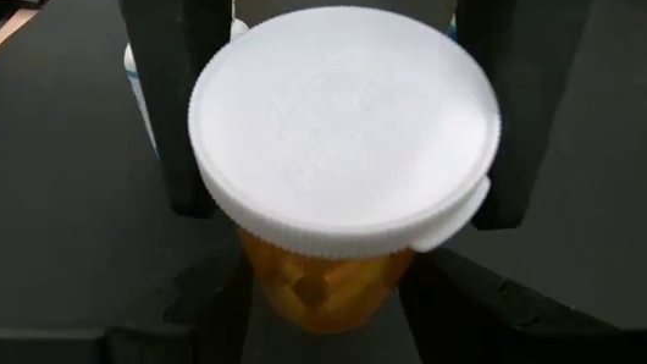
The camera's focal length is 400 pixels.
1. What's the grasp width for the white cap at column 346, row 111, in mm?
47 mm
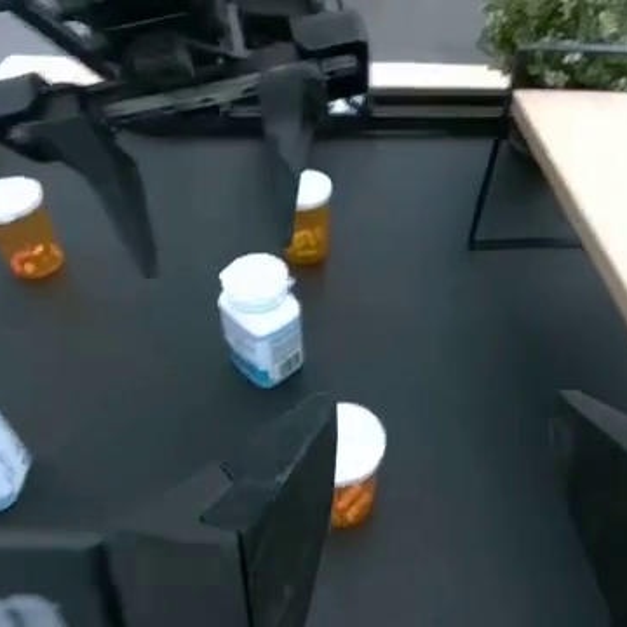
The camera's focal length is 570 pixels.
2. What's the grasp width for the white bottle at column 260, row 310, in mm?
54 mm
